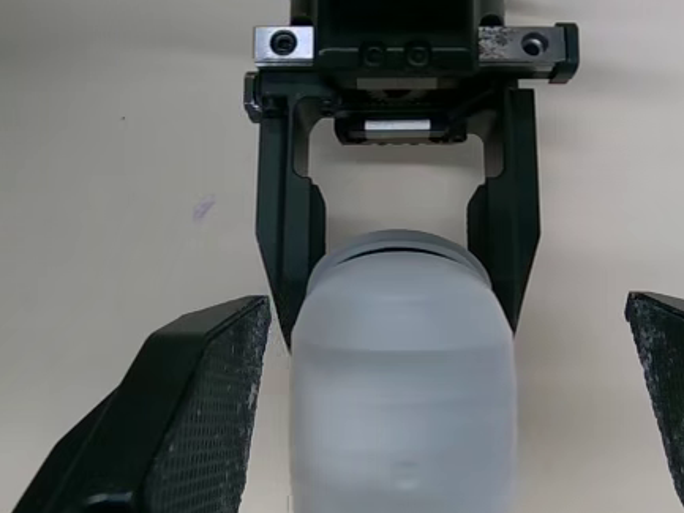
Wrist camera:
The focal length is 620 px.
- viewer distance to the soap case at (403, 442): 109 mm
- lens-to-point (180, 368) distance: 71 mm
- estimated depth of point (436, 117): 180 mm
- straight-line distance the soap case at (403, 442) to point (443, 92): 93 mm
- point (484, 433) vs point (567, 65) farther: Point (567, 65)
